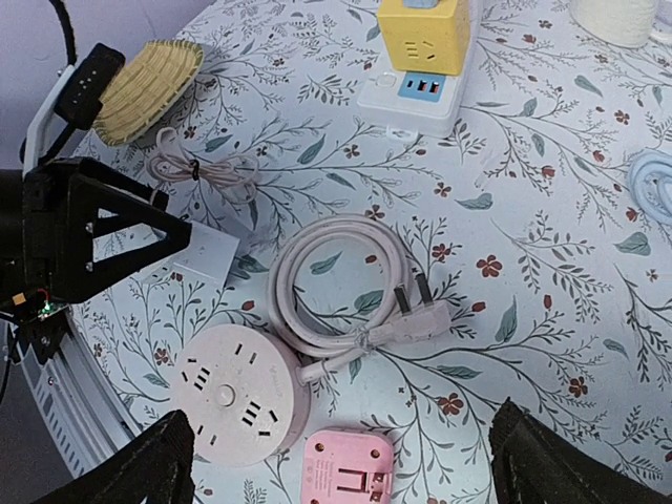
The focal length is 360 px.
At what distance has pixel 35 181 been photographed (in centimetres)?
13.6

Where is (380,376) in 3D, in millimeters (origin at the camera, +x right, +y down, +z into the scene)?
(28, 83, 225)

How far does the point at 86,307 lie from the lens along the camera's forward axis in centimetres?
31.8

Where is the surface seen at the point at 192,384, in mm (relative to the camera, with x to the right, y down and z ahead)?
(-102, 95, 226)

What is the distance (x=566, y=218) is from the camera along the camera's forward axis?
0.225 m

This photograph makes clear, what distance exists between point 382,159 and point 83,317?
0.345 meters

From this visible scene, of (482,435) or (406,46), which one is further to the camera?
(406,46)

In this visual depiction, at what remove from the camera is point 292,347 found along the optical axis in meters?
0.245

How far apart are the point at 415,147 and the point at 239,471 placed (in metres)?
0.287

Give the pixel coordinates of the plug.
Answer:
[421,313]

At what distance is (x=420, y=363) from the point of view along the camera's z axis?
221 mm

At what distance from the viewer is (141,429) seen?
25.3 centimetres

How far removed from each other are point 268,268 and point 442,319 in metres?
0.140

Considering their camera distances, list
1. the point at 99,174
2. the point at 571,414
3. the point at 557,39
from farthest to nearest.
the point at 557,39
the point at 99,174
the point at 571,414

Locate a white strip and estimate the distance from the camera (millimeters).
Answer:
(380, 93), 269 millimeters

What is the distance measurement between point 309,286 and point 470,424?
0.149 metres

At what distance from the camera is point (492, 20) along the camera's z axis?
1.017ft

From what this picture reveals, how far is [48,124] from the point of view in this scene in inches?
6.13

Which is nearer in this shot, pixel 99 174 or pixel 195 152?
pixel 99 174

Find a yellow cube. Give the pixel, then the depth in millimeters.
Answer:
(425, 32), 220 millimeters
